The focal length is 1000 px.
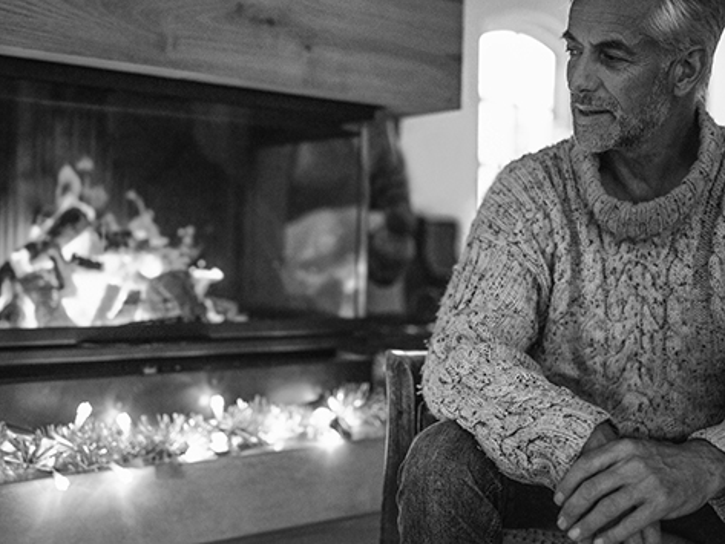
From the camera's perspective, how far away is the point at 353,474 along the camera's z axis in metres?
2.47

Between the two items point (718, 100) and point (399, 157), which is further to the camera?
point (718, 100)

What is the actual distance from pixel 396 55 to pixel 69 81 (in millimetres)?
868

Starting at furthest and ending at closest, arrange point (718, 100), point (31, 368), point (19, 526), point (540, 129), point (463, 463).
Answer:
1. point (718, 100)
2. point (540, 129)
3. point (31, 368)
4. point (19, 526)
5. point (463, 463)

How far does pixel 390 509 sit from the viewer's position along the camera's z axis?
1.53 m

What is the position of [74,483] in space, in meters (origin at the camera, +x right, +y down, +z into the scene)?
(-0.59, 0.43, 2.03)

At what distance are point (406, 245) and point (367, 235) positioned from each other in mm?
145

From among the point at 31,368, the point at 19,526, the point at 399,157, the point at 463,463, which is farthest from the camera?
the point at 399,157

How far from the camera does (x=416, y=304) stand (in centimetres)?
306

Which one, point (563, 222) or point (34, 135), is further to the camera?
point (34, 135)

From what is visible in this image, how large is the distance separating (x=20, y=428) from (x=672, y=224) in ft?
4.82

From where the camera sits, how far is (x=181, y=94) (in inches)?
98.3

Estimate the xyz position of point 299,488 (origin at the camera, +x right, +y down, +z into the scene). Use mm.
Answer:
(-148, 509, 2363)

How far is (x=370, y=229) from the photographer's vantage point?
2.97m

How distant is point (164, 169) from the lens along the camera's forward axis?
8.48 feet

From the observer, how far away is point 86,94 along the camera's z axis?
7.86 ft

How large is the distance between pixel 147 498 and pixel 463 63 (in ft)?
5.45

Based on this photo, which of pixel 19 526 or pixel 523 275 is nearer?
pixel 523 275

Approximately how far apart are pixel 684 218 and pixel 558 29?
2156mm

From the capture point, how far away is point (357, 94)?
2.64m

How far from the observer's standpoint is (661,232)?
1467mm

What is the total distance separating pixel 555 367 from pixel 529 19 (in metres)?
2.19

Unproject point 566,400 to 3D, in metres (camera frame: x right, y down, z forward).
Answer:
(0.25, 0.16, 1.25)
